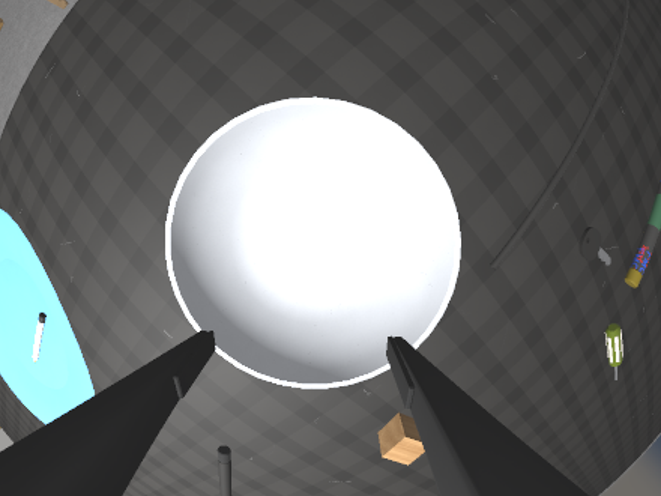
1. How distant is point column 526, row 188 from the plate @ column 20, row 316?
458 millimetres
2. Distance of the plate @ column 20, row 316 from the lens?
178 millimetres
3. Which is at less depth: the bowl @ column 311, row 241 or the marker @ column 226, row 478?
the bowl
4. camera to point column 173, row 54 distance pls
139 millimetres
